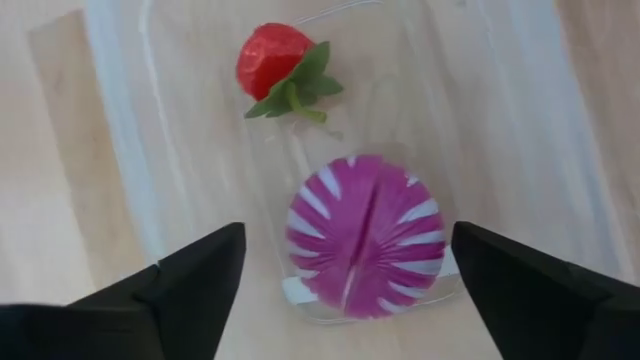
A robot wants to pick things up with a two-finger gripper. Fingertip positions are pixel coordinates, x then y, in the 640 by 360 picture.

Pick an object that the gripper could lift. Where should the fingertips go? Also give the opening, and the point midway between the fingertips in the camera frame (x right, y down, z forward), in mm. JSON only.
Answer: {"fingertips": [[295, 144], [297, 14]], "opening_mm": 53, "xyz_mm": [-11, -43, 133]}

